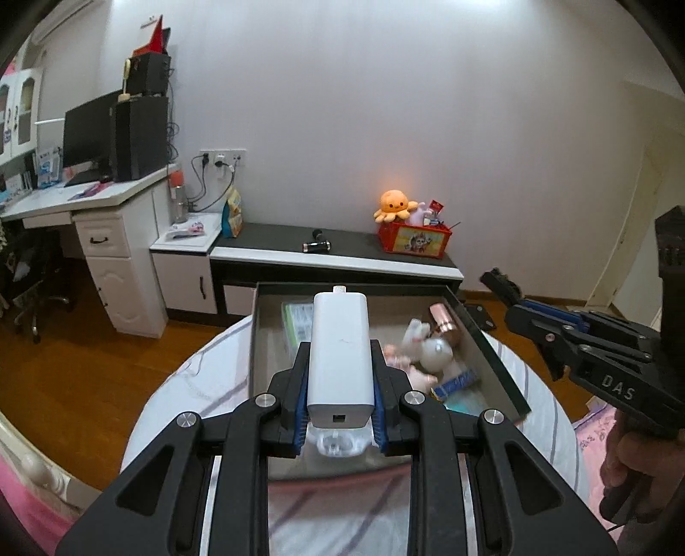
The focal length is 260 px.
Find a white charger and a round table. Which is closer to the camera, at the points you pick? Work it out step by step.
White charger: at (341, 342), depth ≈ 9.5 cm
Round table: at (201, 376), depth ≈ 25.5 cm
Depths: 9.5 < 25.5
Closer to the camera: white charger
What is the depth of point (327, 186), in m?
1.262
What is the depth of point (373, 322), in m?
0.371
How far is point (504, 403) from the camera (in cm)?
23.7
